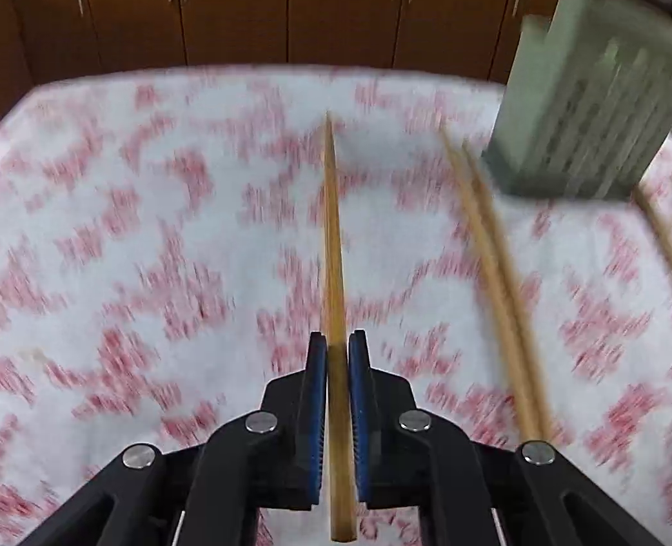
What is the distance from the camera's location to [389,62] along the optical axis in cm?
127.4

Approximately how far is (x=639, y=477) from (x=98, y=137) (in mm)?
409

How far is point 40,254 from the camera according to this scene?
0.612ft

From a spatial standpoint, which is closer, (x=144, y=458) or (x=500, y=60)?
(x=144, y=458)

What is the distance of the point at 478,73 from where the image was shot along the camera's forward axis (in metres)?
1.289

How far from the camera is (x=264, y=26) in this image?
3.775 feet

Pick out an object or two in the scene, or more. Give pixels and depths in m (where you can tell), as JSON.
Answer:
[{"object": "grey-green slotted utensil holder", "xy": [591, 109], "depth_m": 0.185}, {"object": "wooden chopstick", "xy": [333, 238]}]

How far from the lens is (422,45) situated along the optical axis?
1211 mm

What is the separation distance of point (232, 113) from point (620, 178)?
0.976 ft

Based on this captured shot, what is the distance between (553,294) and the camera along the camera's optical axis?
0.196 metres

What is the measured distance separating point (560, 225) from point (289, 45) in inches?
50.54

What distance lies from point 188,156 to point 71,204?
0.284 feet

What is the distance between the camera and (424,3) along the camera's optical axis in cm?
108.3

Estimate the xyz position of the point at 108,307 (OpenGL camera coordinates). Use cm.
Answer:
(-11.2, -1.8, -17.3)

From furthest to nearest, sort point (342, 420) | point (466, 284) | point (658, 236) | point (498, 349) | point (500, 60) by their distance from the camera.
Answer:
point (500, 60) → point (658, 236) → point (466, 284) → point (498, 349) → point (342, 420)

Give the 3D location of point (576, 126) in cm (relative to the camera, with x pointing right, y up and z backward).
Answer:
(14.4, 8.5, -19.5)

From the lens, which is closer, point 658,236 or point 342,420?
point 342,420

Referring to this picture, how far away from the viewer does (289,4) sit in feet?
3.582
